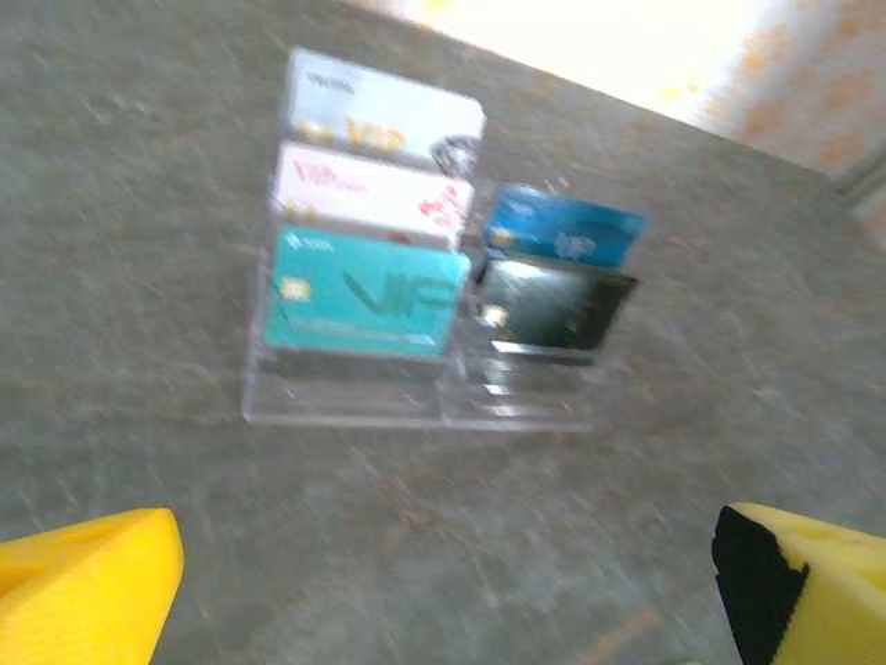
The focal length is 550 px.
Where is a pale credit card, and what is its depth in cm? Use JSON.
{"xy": [349, 107], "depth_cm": 22.7}
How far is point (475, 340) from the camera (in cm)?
27.2
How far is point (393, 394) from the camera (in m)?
0.280
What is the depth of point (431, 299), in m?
0.252
